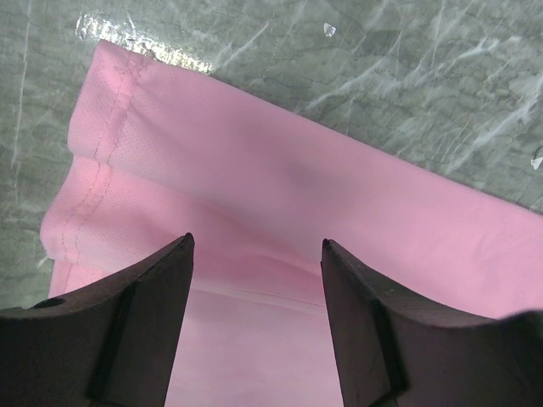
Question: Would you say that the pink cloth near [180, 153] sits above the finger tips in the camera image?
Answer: yes

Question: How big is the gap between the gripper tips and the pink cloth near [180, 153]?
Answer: 67 millimeters

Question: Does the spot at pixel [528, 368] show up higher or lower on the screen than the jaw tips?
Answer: lower

